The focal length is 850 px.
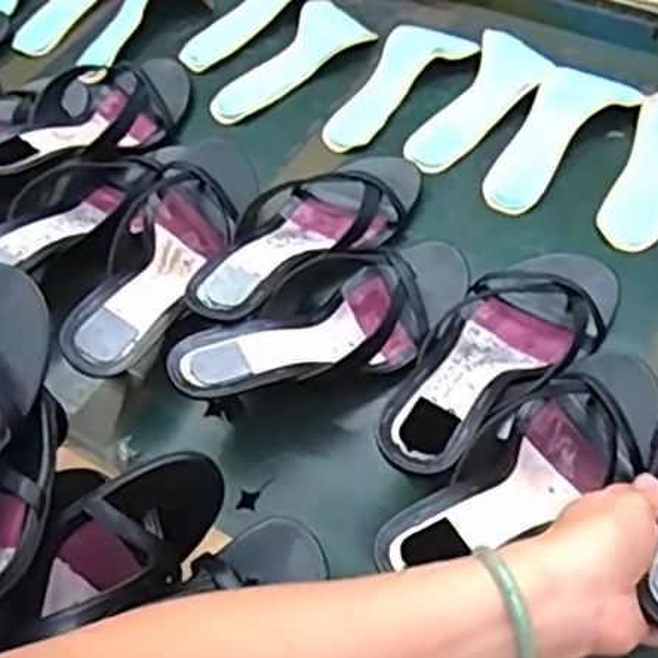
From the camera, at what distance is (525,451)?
0.558 meters

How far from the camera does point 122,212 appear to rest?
631 millimetres

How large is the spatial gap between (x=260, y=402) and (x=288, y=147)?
281 mm

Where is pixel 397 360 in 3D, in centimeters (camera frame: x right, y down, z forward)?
(4.9, 2.3, 60.9)

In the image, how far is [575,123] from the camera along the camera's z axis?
0.734 metres

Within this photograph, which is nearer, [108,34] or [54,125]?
[54,125]

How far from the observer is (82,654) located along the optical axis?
346 millimetres

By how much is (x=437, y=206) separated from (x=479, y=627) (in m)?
0.410

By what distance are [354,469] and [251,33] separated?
0.502 m

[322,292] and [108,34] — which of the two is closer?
[322,292]

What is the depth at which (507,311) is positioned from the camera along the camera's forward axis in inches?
24.49

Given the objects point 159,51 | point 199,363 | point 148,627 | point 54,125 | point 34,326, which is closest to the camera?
point 148,627

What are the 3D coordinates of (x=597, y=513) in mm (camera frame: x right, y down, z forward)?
(126, 87, 399)

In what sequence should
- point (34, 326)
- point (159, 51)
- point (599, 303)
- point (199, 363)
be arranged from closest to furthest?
point (34, 326)
point (199, 363)
point (599, 303)
point (159, 51)

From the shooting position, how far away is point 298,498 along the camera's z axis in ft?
1.854

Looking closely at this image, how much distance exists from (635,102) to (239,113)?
35.3cm

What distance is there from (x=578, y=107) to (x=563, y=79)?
38 mm

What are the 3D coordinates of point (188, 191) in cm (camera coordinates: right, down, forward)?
(-11.5, -11.3, 69.8)

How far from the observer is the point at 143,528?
43.4 centimetres

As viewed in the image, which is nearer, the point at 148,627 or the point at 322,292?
the point at 148,627

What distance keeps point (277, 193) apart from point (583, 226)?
24.5cm

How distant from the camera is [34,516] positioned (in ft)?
1.370

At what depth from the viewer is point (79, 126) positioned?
2.461 feet
